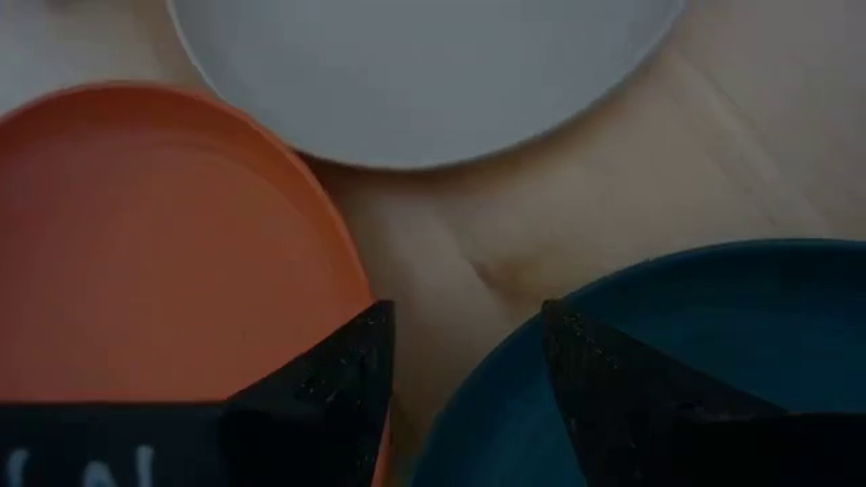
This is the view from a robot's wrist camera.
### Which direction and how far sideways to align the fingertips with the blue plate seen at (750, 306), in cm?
right: 8.1cm

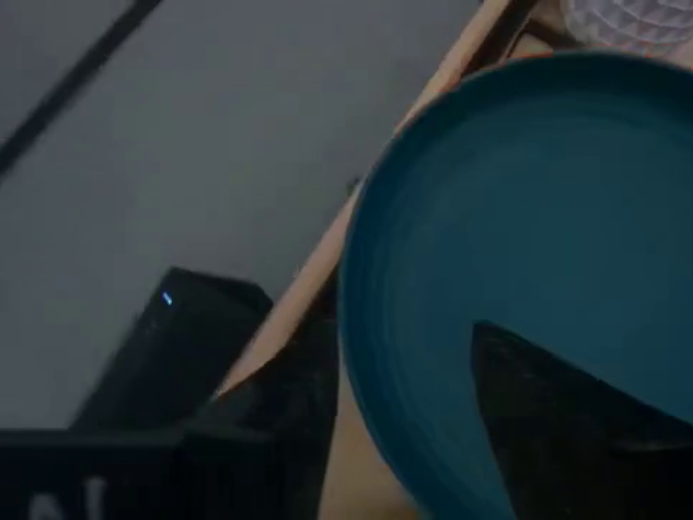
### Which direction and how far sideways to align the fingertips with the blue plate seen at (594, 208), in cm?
right: 9.1cm

